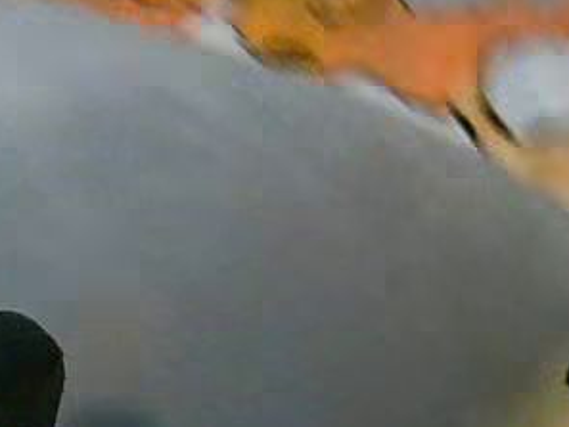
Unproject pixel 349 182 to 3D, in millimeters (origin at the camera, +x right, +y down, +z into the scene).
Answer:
(15, -7, 178)

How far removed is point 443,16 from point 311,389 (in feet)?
1.277

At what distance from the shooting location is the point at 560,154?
0.331 m

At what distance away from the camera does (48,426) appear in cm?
9.5

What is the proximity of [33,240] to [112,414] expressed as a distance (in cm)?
3.7

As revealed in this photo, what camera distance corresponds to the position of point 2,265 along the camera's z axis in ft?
0.446

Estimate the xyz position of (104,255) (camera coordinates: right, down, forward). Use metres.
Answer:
(-0.033, 0.008, 0.142)

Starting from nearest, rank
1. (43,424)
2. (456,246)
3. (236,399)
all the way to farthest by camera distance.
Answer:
(43,424)
(236,399)
(456,246)

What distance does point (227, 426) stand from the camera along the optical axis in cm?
13.2

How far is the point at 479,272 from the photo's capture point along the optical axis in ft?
0.602

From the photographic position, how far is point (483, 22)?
477 mm

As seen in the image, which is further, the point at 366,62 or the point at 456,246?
the point at 366,62

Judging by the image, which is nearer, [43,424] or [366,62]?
[43,424]

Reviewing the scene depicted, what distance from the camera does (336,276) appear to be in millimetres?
161

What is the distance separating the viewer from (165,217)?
0.151 m

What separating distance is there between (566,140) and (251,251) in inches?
10.08

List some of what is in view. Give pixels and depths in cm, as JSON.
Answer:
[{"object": "pillow", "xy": [223, 341], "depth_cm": 14.0}]
